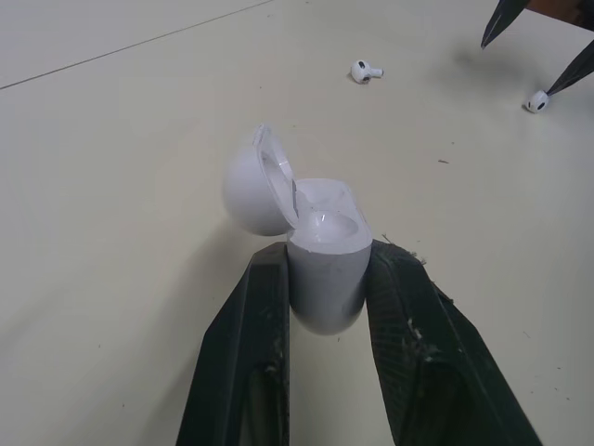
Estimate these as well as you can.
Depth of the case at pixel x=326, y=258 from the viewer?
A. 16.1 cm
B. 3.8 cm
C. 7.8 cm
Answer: C
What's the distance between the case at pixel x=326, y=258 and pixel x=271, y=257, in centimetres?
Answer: 1.2 cm
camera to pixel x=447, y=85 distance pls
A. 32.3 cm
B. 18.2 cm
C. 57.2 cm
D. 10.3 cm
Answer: A
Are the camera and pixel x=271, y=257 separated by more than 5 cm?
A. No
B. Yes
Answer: B
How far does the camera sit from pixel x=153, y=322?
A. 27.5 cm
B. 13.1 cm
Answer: B
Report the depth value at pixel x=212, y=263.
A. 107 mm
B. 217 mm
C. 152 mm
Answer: C
